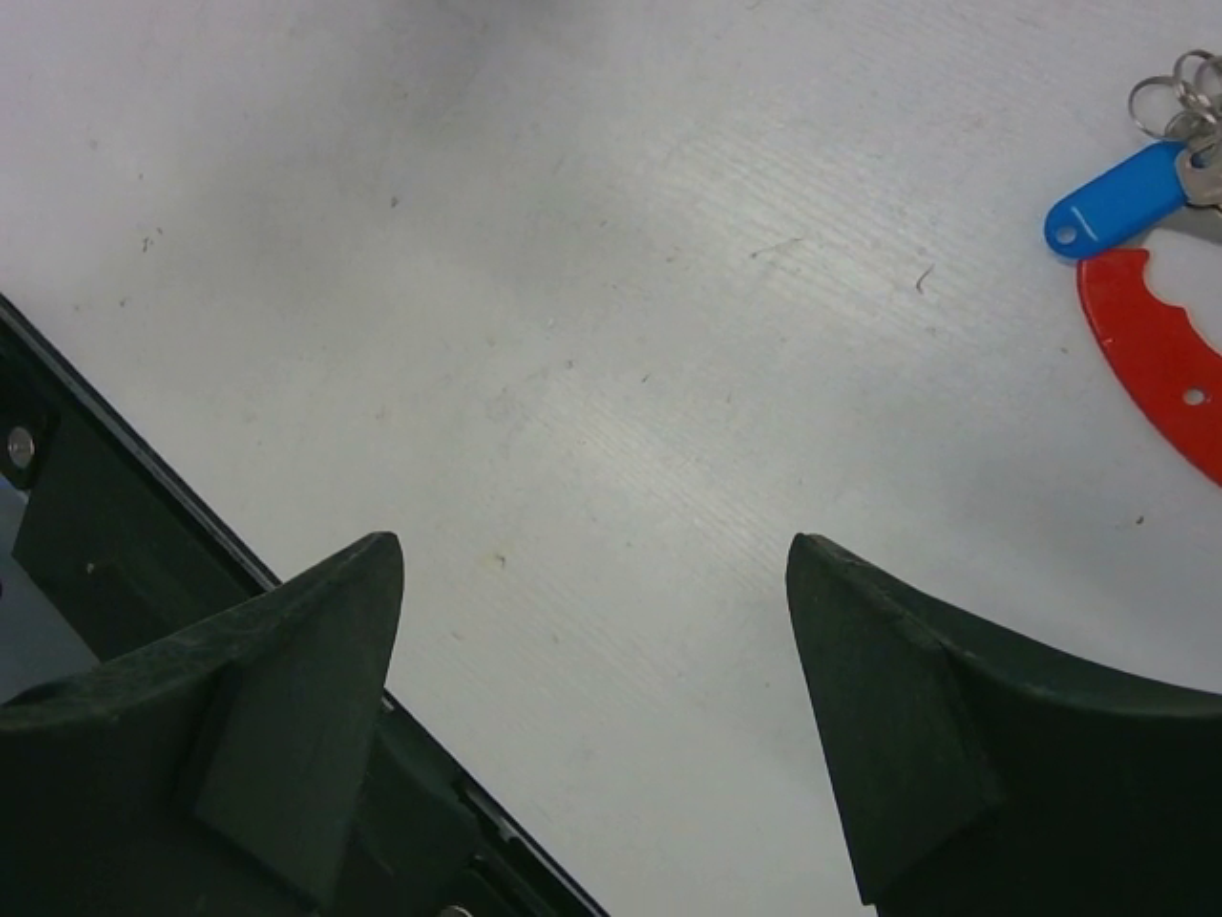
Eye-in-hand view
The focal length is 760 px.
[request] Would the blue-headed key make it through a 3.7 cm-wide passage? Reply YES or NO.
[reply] YES
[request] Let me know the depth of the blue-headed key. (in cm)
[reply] ~24.3 cm
